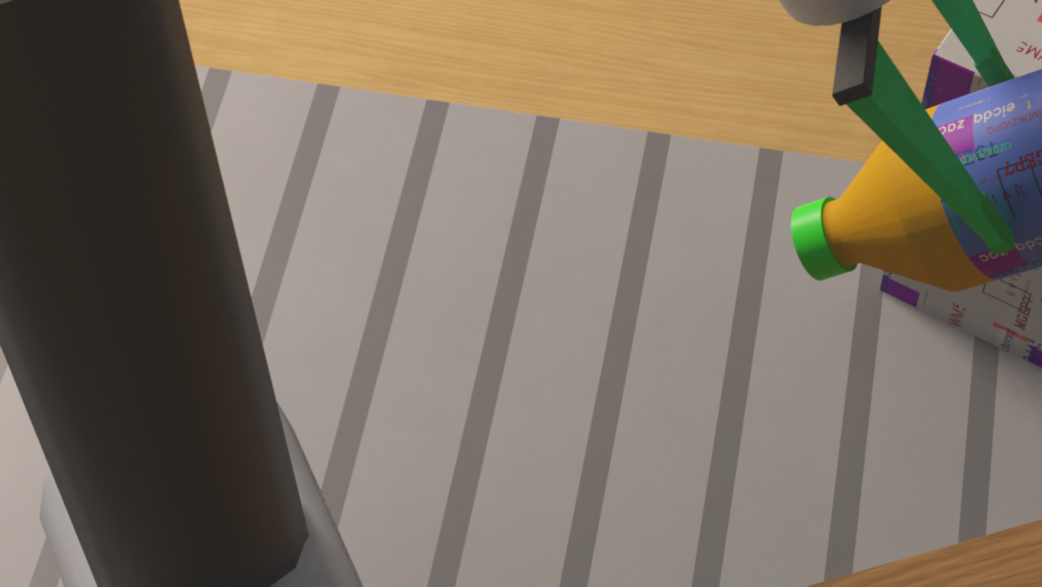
Q1. In this picture, how far from the camera is the bottle @ 918,220? (Unit: meters) Leave out the unit.
A1. 0.87

Q2. I'm trying to figure out how much farther back pixel 677,42 is than pixel 49,165. Any idea? (Unit: meters) Leave out the unit.
A2. 1.45

Q3. What's the as-the-crow-flies distance from pixel 49,165 to the bottle @ 918,220? (Unit: meters) Leave out the unit.
A3. 0.37

Q4. farther from camera: pixel 814,199 than pixel 592,9?
A4. No

Q5. Depth of pixel 938,27 from the viewer? (Unit: meters) Leave out the unit.
A5. 2.08

